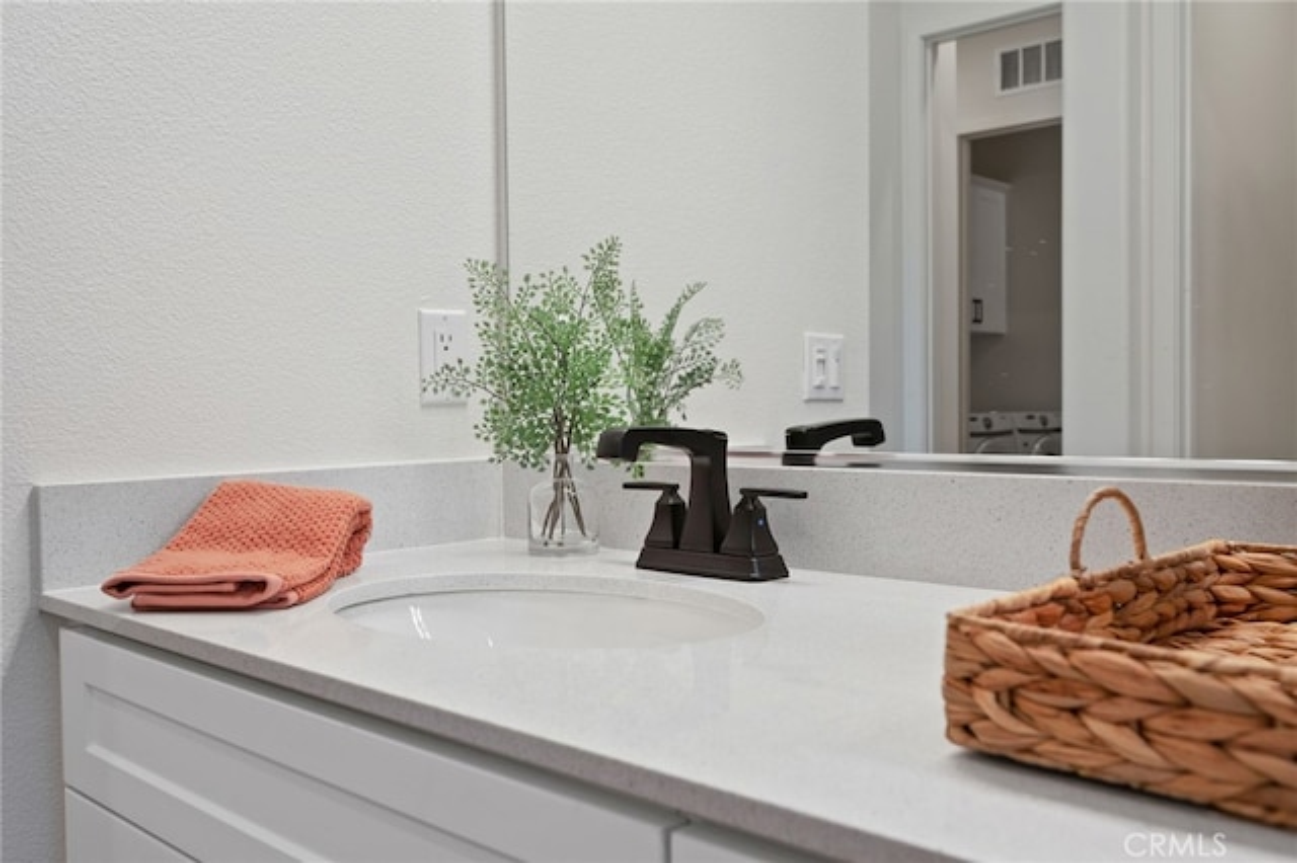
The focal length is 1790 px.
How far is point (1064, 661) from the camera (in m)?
1.02
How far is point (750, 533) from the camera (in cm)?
154.2
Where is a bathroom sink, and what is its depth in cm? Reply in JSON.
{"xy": [546, 610], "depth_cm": 161.6}
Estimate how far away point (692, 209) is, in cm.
177.5
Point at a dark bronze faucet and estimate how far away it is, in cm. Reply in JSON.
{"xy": [704, 509], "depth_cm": 158.4}
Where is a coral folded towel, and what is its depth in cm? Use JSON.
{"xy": [252, 550], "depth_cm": 156.2}
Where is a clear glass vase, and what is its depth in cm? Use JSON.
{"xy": [562, 513], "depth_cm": 172.6}
